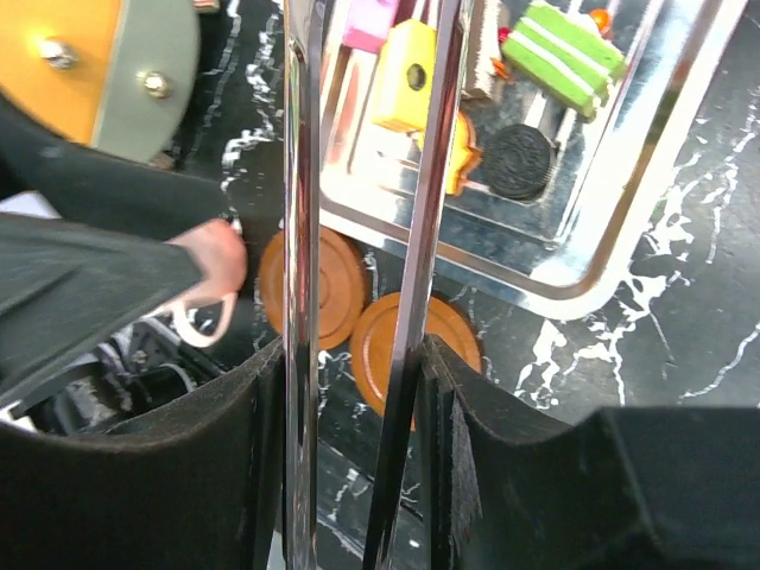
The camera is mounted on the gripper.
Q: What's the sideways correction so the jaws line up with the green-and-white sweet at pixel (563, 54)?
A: Right 11.6cm.
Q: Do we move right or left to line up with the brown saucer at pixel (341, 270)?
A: Left.
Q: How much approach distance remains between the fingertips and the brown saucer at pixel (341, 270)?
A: 17.2cm.
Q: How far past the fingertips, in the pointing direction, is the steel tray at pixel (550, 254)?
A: 13.0cm.
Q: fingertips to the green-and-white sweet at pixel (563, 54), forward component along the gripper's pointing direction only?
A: 18.9cm.
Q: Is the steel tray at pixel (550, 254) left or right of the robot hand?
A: Right.
